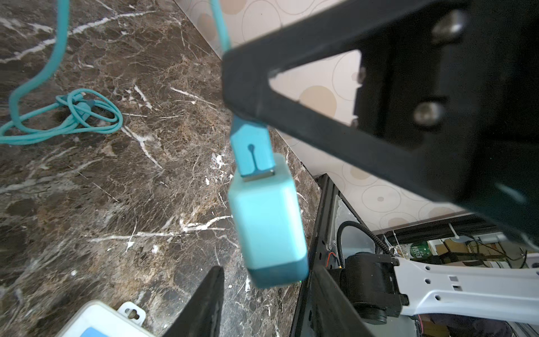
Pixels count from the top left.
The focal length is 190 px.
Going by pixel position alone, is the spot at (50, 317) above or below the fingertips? below
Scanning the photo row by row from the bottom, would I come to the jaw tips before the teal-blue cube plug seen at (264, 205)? yes
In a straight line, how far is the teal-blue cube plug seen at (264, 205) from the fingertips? 46 mm
